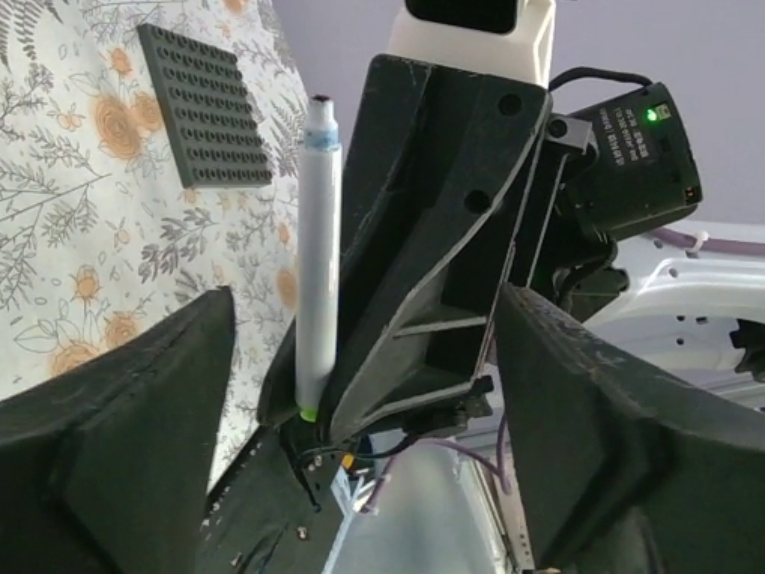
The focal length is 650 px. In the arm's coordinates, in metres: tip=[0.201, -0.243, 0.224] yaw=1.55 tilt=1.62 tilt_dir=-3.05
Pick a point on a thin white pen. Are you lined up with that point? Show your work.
Thin white pen: at (320, 146)
Going straight down, the gripper lands at: (335, 311)
Gap right in the image ≈ -0.039 m
Gap up in the image ≈ 0.007 m
Image right, in the arm's axes = (cos(yaw), sin(yaw)) = (cos(1.55), sin(1.55)) = (0.021, 1.000)
Image up, in the arm's axes = (-sin(yaw), cos(yaw)) = (-1.000, 0.021)
Move = gap right × image right + gap up × image up = -0.039 × (0.021, 1.000) + 0.007 × (-1.000, 0.021) = (-0.008, -0.039) m
Target = tip + move = (0.201, -0.243) + (-0.008, -0.039) = (0.193, -0.282) m
Length of the move = √((-0.008)² + (-0.039)²) = 0.040 m
Lined up (within 0.02 m)? 0.040 ≥ 0.02, so no
